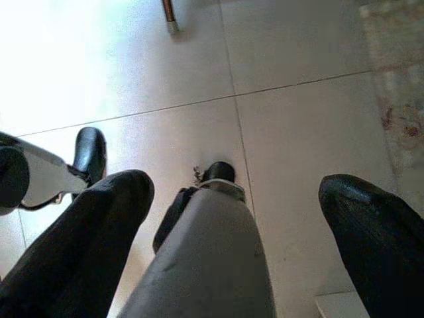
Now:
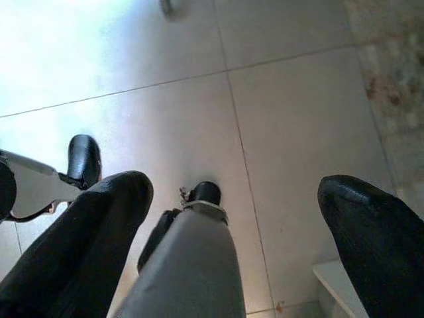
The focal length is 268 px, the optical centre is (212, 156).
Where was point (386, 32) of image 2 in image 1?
[407, 58]
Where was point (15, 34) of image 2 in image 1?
[22, 53]
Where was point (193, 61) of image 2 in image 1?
[200, 86]
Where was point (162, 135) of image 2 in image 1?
[167, 161]
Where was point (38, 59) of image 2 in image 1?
[45, 79]
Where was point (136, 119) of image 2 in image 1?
[140, 144]
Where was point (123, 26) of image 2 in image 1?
[129, 47]
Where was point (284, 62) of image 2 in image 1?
[295, 88]
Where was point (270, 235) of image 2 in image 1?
[273, 265]
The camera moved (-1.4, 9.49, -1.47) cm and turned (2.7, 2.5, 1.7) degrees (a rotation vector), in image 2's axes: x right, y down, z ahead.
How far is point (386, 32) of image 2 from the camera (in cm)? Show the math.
Same point in image 1: (407, 58)
Lens distortion: small
Without the rotation = (407, 58) rotated by (-2.7, -2.5, -1.7) degrees = (384, 69)
Shift in y = 69 − 32 = 37 px
Pixels from centre = 69 − 156 = -87 px
Depth = (focal length × move down − pixels from centre × move ahead) / shift = (268 × 9.49 − (-87) × (-1.47)) / 37 = (2543.32 − 127.89) / 37 = 2415.43 / 37 = 65.3 cm
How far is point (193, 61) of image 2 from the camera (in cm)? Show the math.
Same point in image 1: (200, 86)
Lens distortion: small
Without the rotation = (200, 86) rotated by (-2.7, -2.5, -1.7) degrees = (187, 100)
Shift in y = 100 − 61 = 39 px
Pixels from centre = 100 − 156 = -56 px
Depth = (focal length × move down − pixels from centre × move ahead) / shift = (268 × 9.49 − (-56) × (-1.47)) / 39 = (2543.32 − 82.32) / 39 = 2461 / 39 = 63.1 cm
